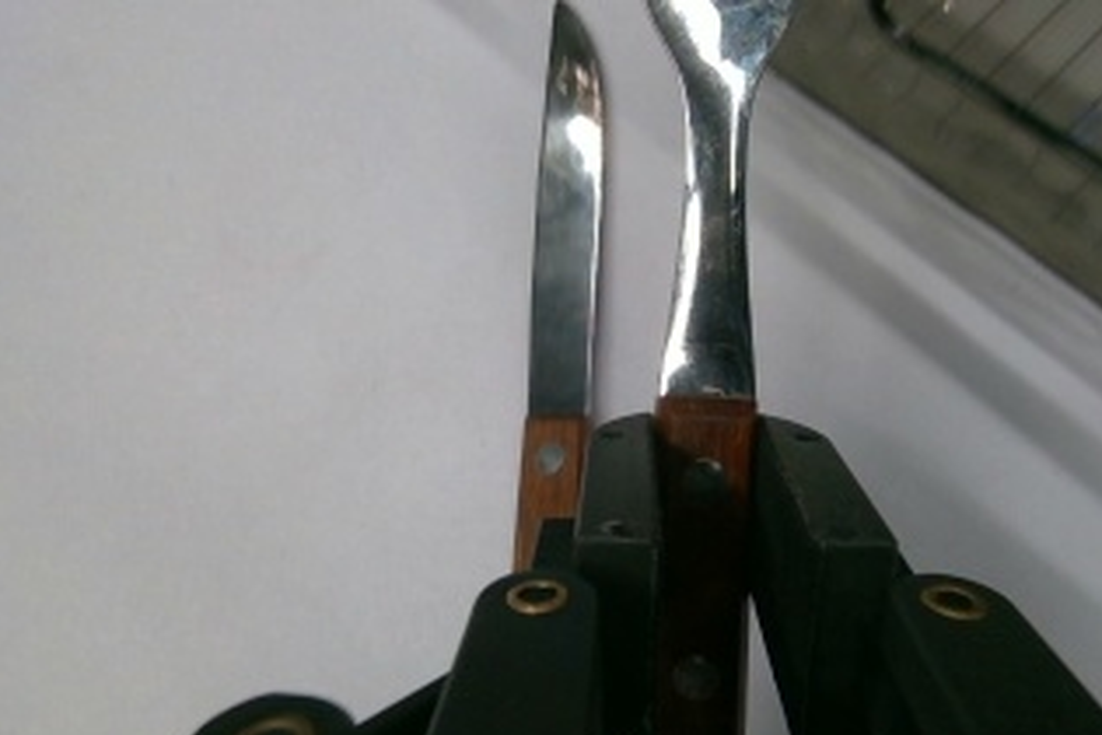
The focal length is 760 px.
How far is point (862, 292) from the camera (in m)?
0.16
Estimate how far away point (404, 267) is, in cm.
17.3
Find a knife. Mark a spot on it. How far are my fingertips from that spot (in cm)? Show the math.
Where the fingertips would meet: at (685, 464), depth: about 11.2 cm
Knife: at (571, 148), depth: about 17.4 cm
Forward = object depth - fingertip depth = 17.4 - 11.2 = 6.2 cm
Right of the fingertips: about -2.1 cm
Down from the fingertips: about -6.9 cm
Straight-line distance = sqrt(forward^2 + right^2 + down^2) = sqrt(6.2^2 + (-2.1)^2 + (-6.9)^2) = 9.5 cm
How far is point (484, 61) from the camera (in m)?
0.18
